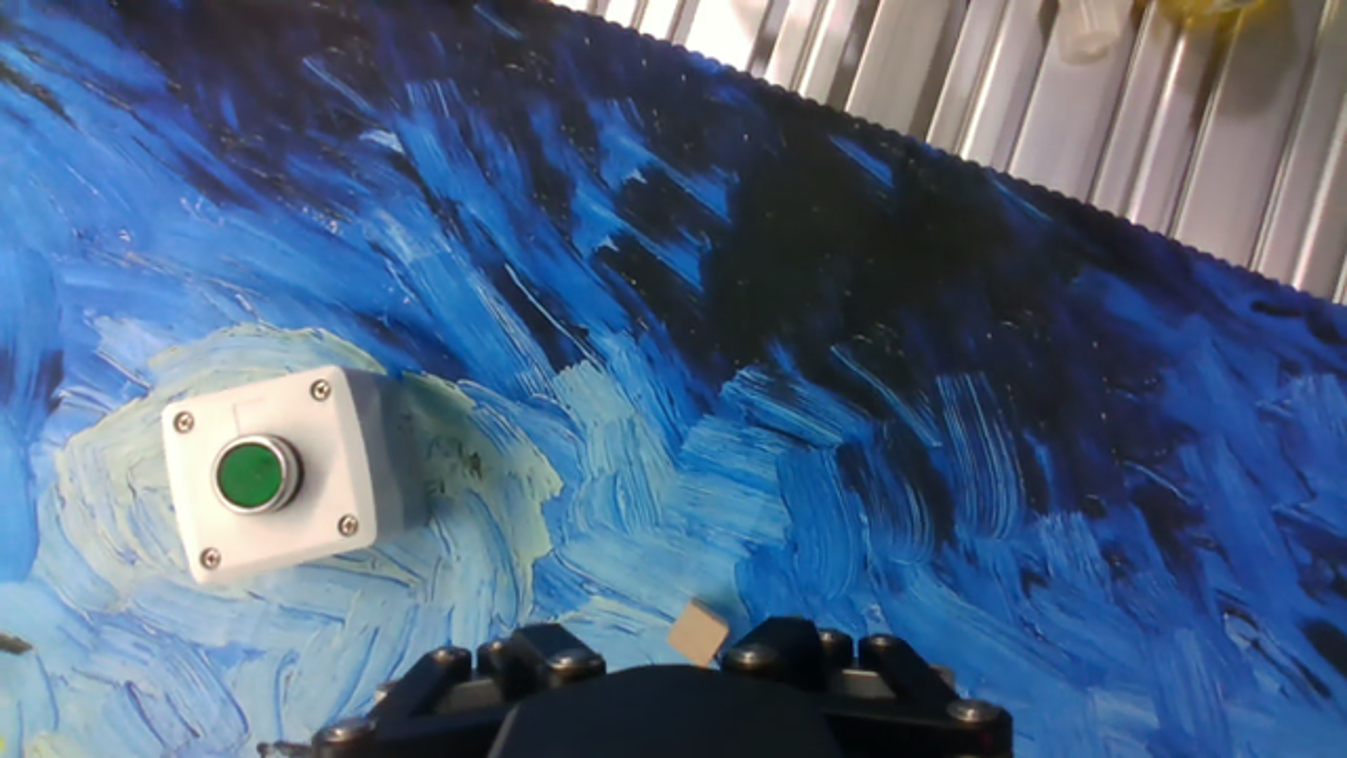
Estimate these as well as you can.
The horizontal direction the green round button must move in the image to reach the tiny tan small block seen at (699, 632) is right.
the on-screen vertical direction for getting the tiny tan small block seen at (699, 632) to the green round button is up
